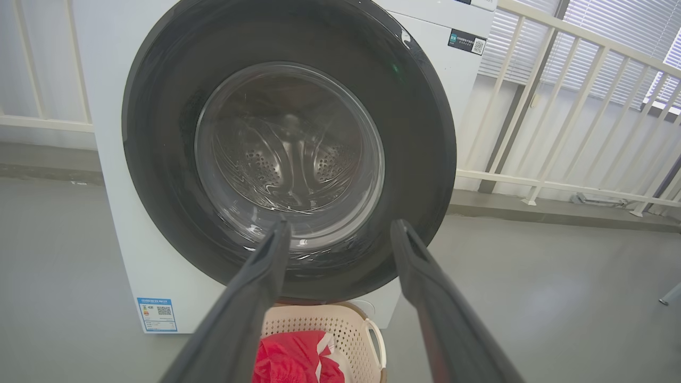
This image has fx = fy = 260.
does point (x=160, y=119) sit closer to the lens than point (x=484, y=173) does
Return JSON. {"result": true}
does point (x=428, y=225) sit closer to the lens than point (x=494, y=75) does
Return JSON. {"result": true}
does point (x=139, y=137) sit closer to the lens than point (x=563, y=167) does
Return JSON. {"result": true}
How far away from the viewer does point (x=167, y=229) sit in mm? Return JSON. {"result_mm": 417}
What's the spatial distance between point (x=160, y=119) and point (x=139, y=137) in mm? Return JSON. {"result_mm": 38}
